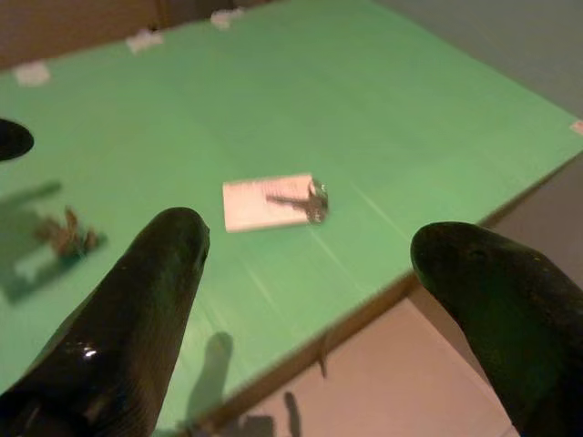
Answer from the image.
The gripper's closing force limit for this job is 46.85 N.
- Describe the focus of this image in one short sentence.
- The image is soft and blurry, so small details are hard to make out.
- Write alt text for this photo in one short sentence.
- Two dark gripper fingers frame a table with a green covering, on which a pale rectangular item and a small brownish object lie.
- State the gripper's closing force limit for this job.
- 46.85 N
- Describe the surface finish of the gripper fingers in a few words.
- Dark and glossy, with small highlights
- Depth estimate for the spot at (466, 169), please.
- 36.7 cm
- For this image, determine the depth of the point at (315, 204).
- 32.9 cm
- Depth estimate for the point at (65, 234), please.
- 30.0 cm
